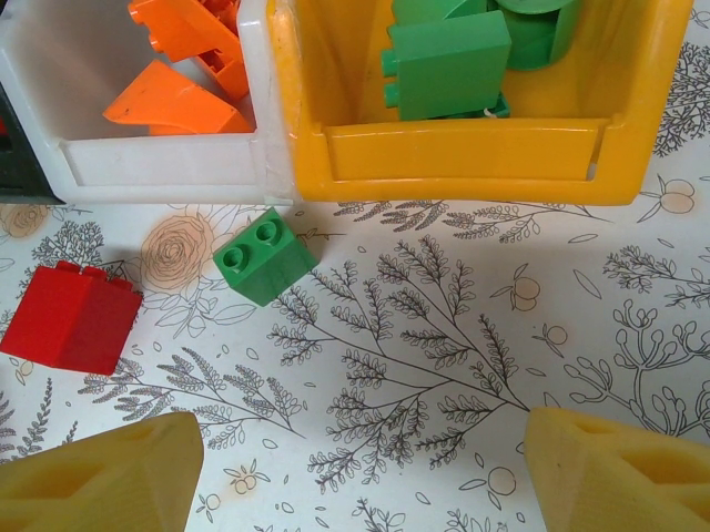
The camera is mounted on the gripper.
Give me the width of the green lego @ (x=264, y=259), please. Roughly is fine. Write numbers in words.
Three centimetres.

Could you tell me how far apart the orange-yellow bin @ (x=575, y=143) and the green lego @ (x=264, y=259) really are? Roughly is fine. Write numbers in words.
Eleven centimetres.

If I'm looking through this camera, how far away is the white bin @ (x=72, y=54)? Roughly is fine. Write numbers in words.
Twenty centimetres.

